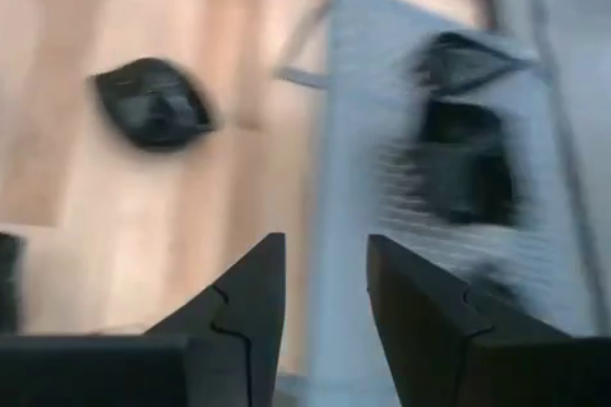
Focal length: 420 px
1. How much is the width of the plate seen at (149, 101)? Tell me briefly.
The plate seen at (149, 101): about 79 mm.
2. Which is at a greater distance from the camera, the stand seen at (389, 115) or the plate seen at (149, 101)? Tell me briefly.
The plate is deeper.
